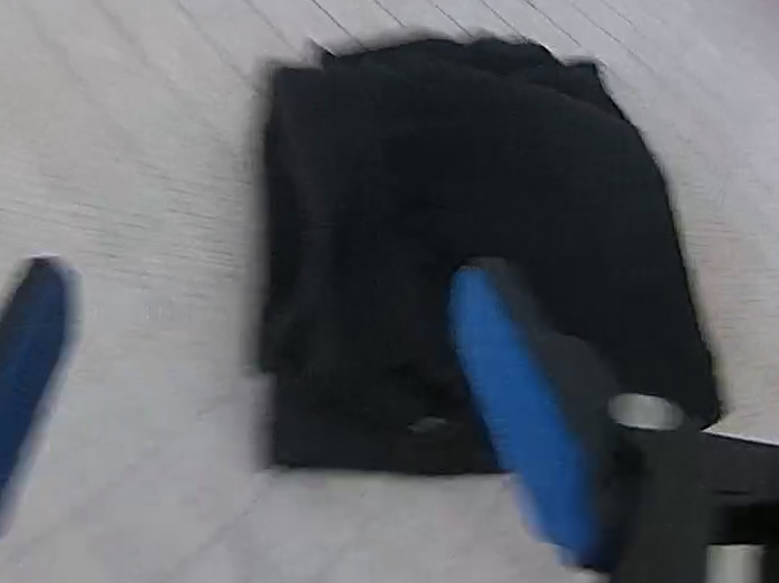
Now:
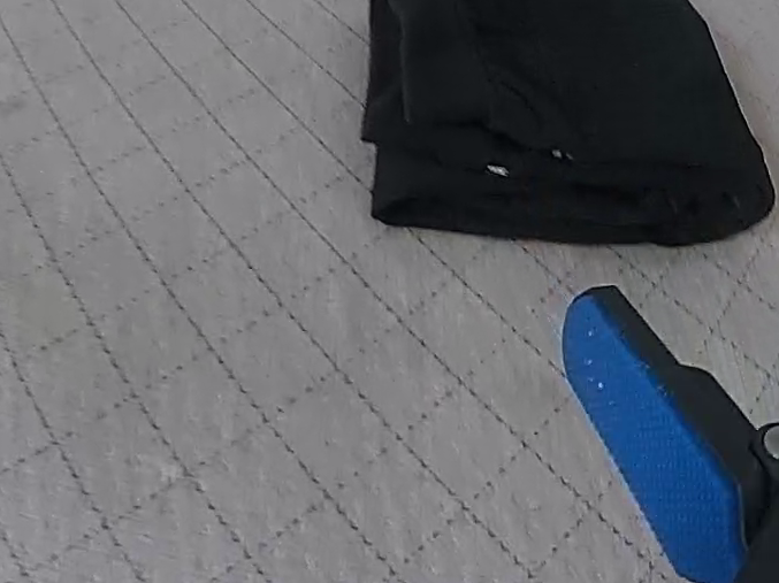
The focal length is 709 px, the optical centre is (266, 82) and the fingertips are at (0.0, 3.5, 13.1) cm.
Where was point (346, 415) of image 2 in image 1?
out of view
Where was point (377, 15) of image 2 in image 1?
[274, 164]
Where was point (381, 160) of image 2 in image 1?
[277, 395]
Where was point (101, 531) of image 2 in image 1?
out of view
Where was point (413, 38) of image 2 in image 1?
[327, 230]
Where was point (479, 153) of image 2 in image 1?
[410, 409]
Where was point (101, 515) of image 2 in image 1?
out of view
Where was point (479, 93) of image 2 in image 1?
[412, 328]
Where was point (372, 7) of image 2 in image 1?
[263, 135]
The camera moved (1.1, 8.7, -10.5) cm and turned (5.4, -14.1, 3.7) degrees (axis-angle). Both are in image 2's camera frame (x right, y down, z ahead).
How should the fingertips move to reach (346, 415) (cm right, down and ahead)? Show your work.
Match in image 1: out of view, so can't triangulate
Depth ≈ 22.9 cm
Right of the camera ≈ 2.8 cm
Down from the camera ≈ 11.7 cm
Offset = (right, down, depth) − fingertips = (2.8, 11.7, 22.9) − (0.0, 3.5, 13.1) = (2.8, 8.2, 9.8) cm
Between the fingers? no
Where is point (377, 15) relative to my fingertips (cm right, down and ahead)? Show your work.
Match in image 1: (274, 164)
Lens distortion: small
With the camera's turn undone = (274, 164) rotated by (-5.4, 14.1, -3.7) degrees = (462, 231)
Disparity in y = 231 − 15 = 216 px
Pixels from centre = 231 − 82 = 149 px
Depth = (focal length × move down − pixels from centre × move ahead) ÷ disparity = (709 × 8.7 − 149 × (-10.5)) ÷ 216 = (6168.3 − (-1564.5)) ÷ 216 = 7732.8 ÷ 216 = 35.8 cm
Right of the camera = (x − centre x) × depth ÷ focal length = (377 − 266) × 35.8 ÷ 709 = 5.6 cm
Down from the camera = (y − centre y) × depth ÷ focal length = (15 − 82) × 35.8 ÷ 709 = -3.4 cm
Offset = (right, down, depth) − fingertips = (5.6, -3.4, 35.8) − (0.0, 3.5, 13.1) = (5.6, -6.9, 22.7) cm
Between the fingers? no
